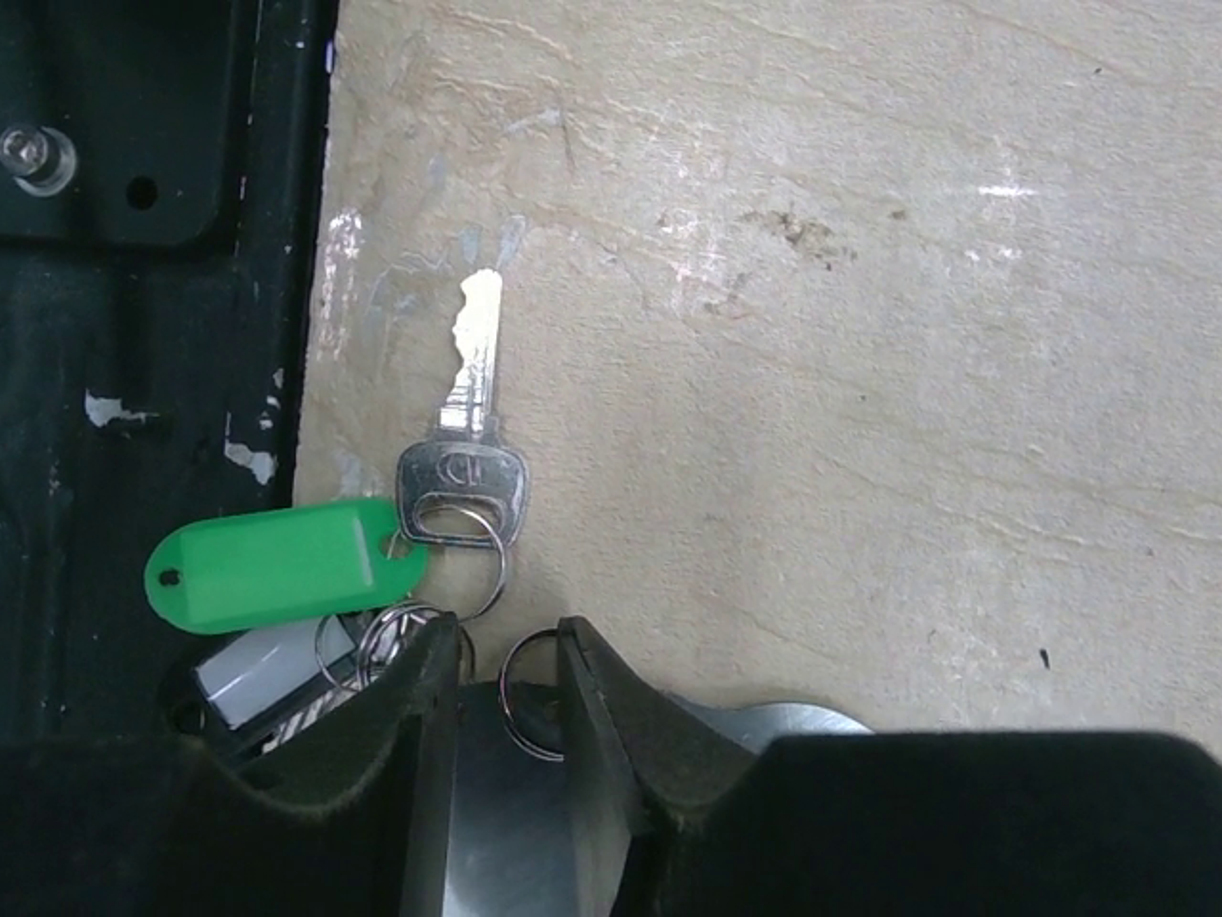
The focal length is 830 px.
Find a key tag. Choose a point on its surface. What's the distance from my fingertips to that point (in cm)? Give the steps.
Where the fingertips would meet: pixel (509, 616), depth ≈ 14.8 cm
Key tag: pixel (287, 564), depth ≈ 14.7 cm
Ahead = object depth - fingertip depth = 14.7 - 14.8 = -0.1 cm
Right of the fingertips ≈ -3.9 cm
Down from the fingertips ≈ -0.9 cm
Straight-line distance = sqrt(ahead^2 + right^2 + down^2) = sqrt((-0.1)^2 + (-3.9)^2 + (-0.9)^2) = 4.0 cm
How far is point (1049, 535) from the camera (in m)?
0.146
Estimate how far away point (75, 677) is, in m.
0.163
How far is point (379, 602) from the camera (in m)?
0.151
